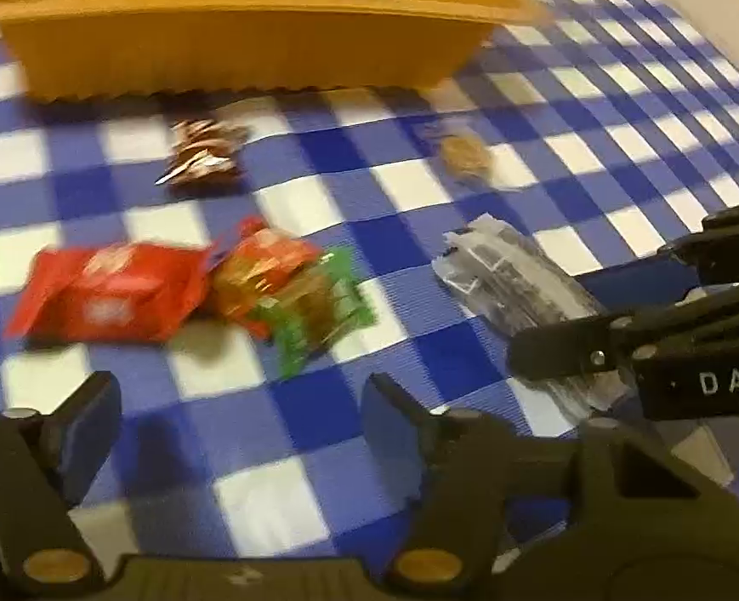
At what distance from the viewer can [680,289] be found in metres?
0.216

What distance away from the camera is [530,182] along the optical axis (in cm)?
30.3

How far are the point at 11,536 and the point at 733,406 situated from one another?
152mm

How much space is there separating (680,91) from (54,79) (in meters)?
0.421

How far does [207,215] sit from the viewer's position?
24.1cm

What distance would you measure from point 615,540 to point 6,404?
0.576 feet

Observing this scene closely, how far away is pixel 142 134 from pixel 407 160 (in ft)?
0.397

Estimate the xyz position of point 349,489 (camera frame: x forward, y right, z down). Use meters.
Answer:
(0.193, -0.005, 0.059)

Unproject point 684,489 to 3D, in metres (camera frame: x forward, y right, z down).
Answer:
(0.080, 0.046, 0.027)

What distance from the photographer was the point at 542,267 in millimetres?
231

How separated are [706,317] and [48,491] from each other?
0.158 m

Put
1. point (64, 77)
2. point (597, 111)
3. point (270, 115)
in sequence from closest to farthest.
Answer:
point (64, 77), point (270, 115), point (597, 111)

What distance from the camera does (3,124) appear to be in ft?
0.779

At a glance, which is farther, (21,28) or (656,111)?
(656,111)

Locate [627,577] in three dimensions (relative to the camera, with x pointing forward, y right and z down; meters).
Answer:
(0.062, 0.030, 0.031)

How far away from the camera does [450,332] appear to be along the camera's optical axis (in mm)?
238

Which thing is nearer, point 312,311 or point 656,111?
point 312,311

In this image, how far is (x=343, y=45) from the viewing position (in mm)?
274

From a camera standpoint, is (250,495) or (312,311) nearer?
(250,495)

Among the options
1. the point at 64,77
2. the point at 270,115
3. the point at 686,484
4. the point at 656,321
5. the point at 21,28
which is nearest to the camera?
the point at 686,484

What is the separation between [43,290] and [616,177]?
288 millimetres

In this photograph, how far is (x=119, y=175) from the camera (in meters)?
0.240

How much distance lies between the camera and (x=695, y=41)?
0.491 m
